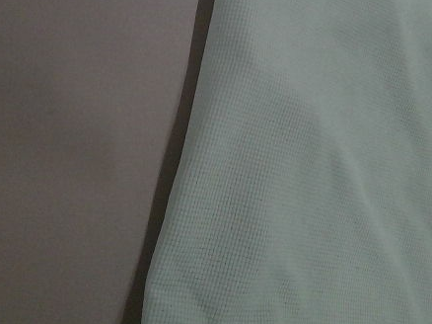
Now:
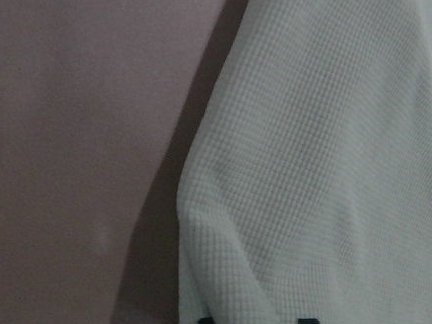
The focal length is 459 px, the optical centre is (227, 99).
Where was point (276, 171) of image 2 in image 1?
[222, 254]
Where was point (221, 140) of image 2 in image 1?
[178, 241]
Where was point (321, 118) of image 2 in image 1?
[250, 208]
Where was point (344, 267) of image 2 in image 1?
[290, 309]
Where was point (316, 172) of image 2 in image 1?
[252, 248]
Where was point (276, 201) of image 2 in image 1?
[225, 275]
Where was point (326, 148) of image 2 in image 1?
[258, 230]
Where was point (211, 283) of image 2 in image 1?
out of view
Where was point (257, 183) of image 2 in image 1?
[209, 265]
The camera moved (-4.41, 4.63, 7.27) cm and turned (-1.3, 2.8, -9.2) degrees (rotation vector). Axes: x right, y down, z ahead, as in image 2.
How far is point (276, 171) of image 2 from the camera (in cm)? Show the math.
In image 1: (222, 254)
Lens distortion: small
With the camera's turn undone = (222, 254) rotated by (1.3, -2.8, 9.2) degrees = (176, 238)
Disparity in x = 176 − 276 = -100 px
Pixels from centre = 176 − 227 = -51 px
Depth = (focal length × move right − pixels from centre × move ahead) / disparity = (459 × (-4.41) − (-51) × 7.27) / (-100) = (-2024.19 − (-370.77)) / (-100) = -1653.42 / (-100) = 16.5 cm
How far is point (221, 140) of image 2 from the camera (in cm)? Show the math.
In image 1: (178, 241)
Lens distortion: small
With the camera's turn undone = (178, 241) rotated by (1.3, -2.8, 9.2) degrees = (134, 219)
Disparity in x = 134 − 221 = -87 px
Pixels from centre = 134 − 227 = -93 px
Depth = (focal length × move right − pixels from centre × move ahead) / disparity = (459 × (-4.41) − (-93) × 7.27) / (-87) = (-2024.19 − (-676.11)) / (-87) = -1348.08 / (-87) = 15.5 cm
